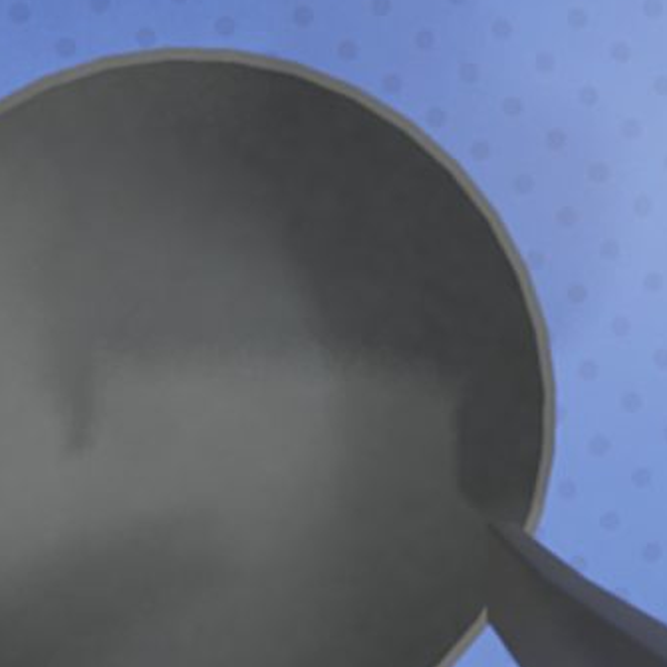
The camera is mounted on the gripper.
- viewer distance to the bowl at <191, 407>: 163 mm
- the spot at <636, 266> z distance from camera: 183 mm
- the spot at <114, 118> vs the spot at <227, 233> farther: The spot at <227, 233>
